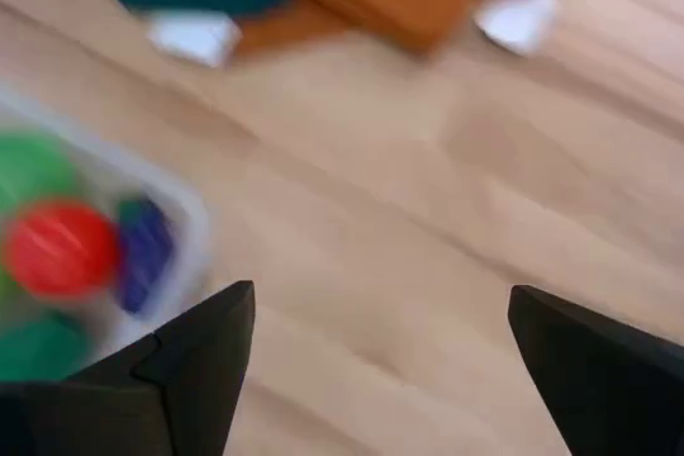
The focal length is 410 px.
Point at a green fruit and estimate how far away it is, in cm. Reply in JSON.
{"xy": [12, 165], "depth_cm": 21.5}
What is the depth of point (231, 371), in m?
0.09
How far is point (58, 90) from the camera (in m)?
0.27
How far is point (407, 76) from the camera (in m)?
0.27
